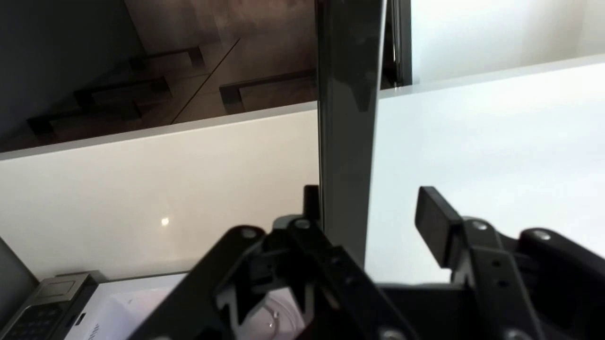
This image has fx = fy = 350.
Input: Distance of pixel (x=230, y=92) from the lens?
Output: ~0.647 meters
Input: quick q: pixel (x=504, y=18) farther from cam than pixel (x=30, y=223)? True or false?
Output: False
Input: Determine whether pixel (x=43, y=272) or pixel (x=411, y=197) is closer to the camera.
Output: Pixel (x=411, y=197)
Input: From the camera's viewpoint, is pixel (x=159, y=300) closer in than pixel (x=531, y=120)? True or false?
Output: False
